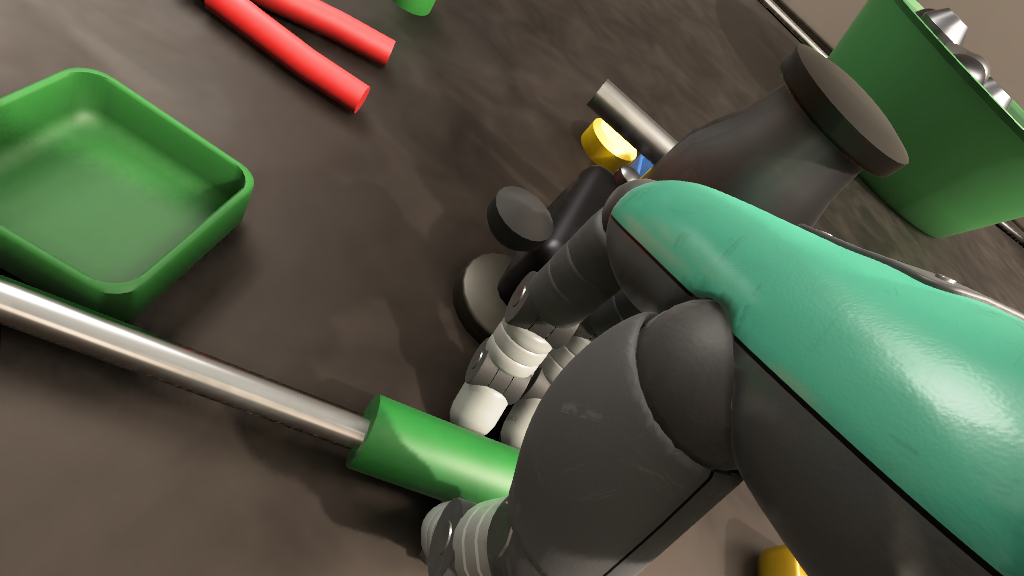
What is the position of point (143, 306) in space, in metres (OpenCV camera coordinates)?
(-0.116, 0.006, 0.176)

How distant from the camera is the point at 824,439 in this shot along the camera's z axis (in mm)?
71

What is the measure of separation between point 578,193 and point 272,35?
0.537ft

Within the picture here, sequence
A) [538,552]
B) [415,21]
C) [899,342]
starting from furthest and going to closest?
[415,21]
[538,552]
[899,342]

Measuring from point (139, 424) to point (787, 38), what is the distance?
1141mm

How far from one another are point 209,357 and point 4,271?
0.218 feet

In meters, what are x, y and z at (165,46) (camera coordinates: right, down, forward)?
(-0.153, -0.106, 0.246)

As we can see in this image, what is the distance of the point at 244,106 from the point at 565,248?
171 mm

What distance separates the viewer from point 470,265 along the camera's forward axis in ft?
0.86

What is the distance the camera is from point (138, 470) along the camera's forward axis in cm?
16.1

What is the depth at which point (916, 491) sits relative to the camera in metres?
0.06

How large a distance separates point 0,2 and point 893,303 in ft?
1.00

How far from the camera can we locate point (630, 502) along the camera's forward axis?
0.10 meters

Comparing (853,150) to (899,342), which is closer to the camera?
(899,342)

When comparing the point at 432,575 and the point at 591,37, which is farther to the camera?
the point at 591,37

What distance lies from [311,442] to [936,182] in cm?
80.5

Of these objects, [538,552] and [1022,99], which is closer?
[538,552]

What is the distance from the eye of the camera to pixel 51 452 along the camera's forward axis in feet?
0.50

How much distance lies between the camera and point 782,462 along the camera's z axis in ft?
0.25

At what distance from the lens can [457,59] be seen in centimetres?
36.9

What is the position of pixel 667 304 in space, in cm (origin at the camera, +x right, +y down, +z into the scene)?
(3.1, 0.3, 11.1)

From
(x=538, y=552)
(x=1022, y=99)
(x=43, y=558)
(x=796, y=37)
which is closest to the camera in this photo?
(x=538, y=552)

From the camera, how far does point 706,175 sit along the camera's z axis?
207mm
